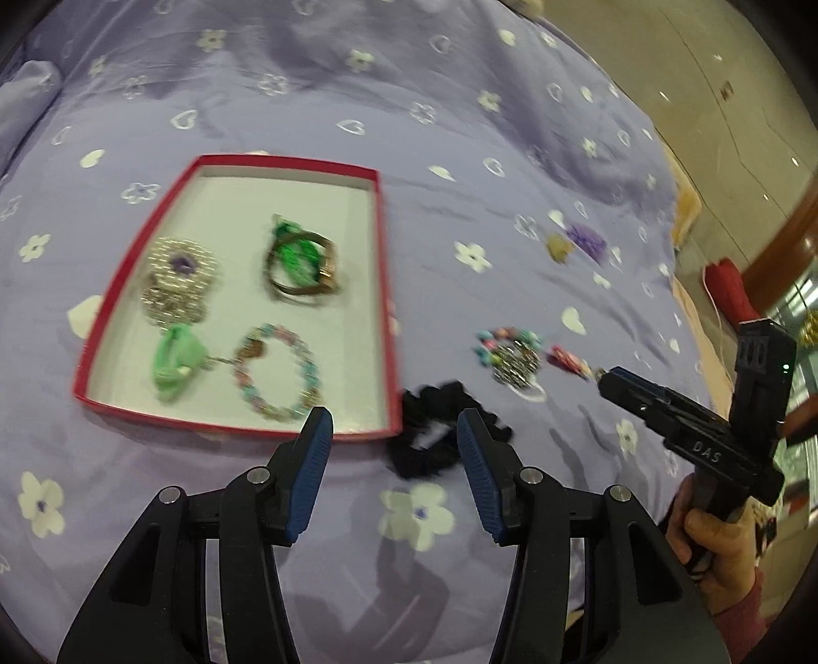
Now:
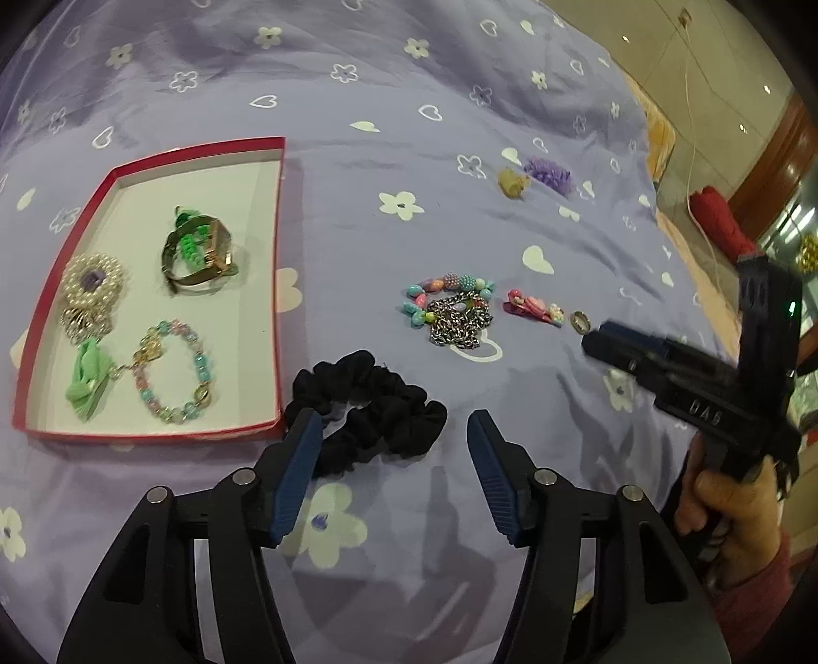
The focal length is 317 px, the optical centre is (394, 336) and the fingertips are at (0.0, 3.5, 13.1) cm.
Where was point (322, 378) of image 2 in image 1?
[428, 399]
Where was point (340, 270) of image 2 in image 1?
[427, 309]
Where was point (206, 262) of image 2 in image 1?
[317, 279]
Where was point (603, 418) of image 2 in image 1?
[614, 457]
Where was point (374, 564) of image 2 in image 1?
[458, 551]
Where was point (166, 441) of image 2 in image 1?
[266, 436]
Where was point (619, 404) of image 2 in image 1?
[626, 448]
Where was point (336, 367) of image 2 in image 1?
[441, 392]
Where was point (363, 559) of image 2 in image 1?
[451, 545]
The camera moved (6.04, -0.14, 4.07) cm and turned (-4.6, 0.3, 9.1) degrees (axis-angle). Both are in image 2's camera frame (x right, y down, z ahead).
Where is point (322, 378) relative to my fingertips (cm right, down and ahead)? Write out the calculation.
In image 1: (428, 399)
Lens distortion: small
Without the rotation = (428, 399) rotated by (4.6, -0.3, -9.1) degrees = (433, 367)
Shift in x = 433 - 322 = 111 px
Pixels from centre = 433 - 394 = 39 px
Depth = (focal length · move right - pixels from centre · move ahead) / shift = (317 · 6.04 - 39 · 4.07) / 111 = (1914.68 - 158.73) / 111 = 1755.95 / 111 = 15.8 cm
Right of the camera = (x - centre x) · depth / focal length = (322 - 394) · 15.8 / 317 = -3.6 cm
Down from the camera = (y - centre y) · depth / focal length = (378 - 336) · 15.8 / 317 = 2.1 cm
Offset = (right, down, depth) - fingertips = (-3.6, 2.1, 15.8) - (0.0, 3.5, 13.1) = (-3.6, -1.4, 2.7) cm
Would the fingertips close on that exact spot? no
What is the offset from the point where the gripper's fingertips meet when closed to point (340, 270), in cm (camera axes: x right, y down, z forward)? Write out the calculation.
In image 1: (427, 309)
Lens distortion: small
Without the rotation = (427, 309) rotated by (4.6, -0.3, -9.1) degrees = (419, 278)
Shift in x = 419 - 340 = 79 px
Pixels from centre = 419 - 394 = 25 px
Depth = (focal length · move right - pixels from centre · move ahead) / shift = (317 · 6.04 - 25 · 4.07) / 79 = (1914.68 - 101.75) / 79 = 1812.93 / 79 = 22.9 cm
Right of the camera ≈ -4.0 cm
Down from the camera ≈ -4.9 cm
Offset = (right, down, depth) - fingertips = (-4.0, -4.9, 22.9) - (0.0, 3.5, 13.1) = (-4.0, -8.4, 9.8) cm
Would the fingertips close on that exact spot? no
